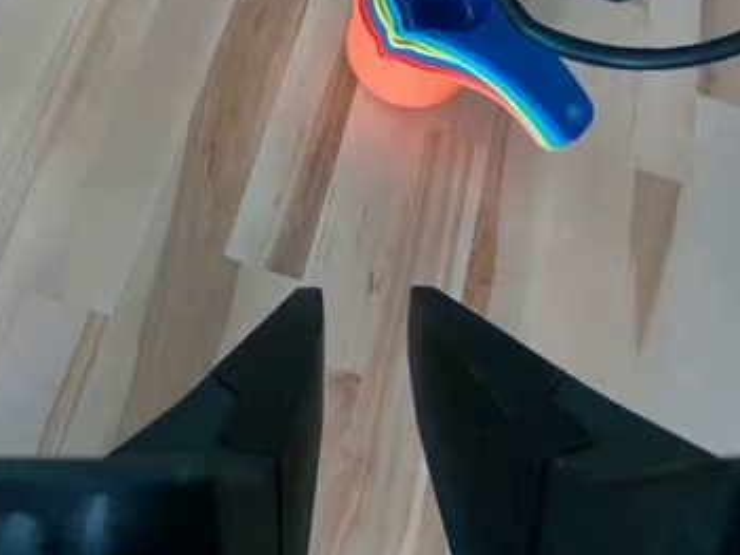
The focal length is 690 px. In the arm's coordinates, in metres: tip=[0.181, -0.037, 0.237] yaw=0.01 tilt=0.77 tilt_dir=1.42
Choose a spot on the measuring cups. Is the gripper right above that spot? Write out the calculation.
Measuring cups: at (443, 32)
Spot straight below the gripper: (257, 441)
Offset right in the picture ≈ 0.089 m
Offset up in the picture ≈ 0.202 m
Picture right, in the arm's axes = (cos(yaw), sin(yaw)) = (cos(0.01), sin(0.01)) = (1.000, 0.010)
Picture up, in the arm's axes = (-sin(yaw), cos(yaw)) = (-0.010, 1.000)
Move = offset right * picture right + offset up * picture up = 0.089 * (1.000, 0.010) + 0.202 * (-0.010, 1.000) = (0.087, 0.203) m
Goal = tip + move = (0.181, -0.037) + (0.087, 0.203) = (0.268, 0.166) m
Length of the move = sqrt(0.087^2 + 0.203^2) = 0.221 m
Lined up (within 0.02 m)? 0.221 >= 0.02, so no
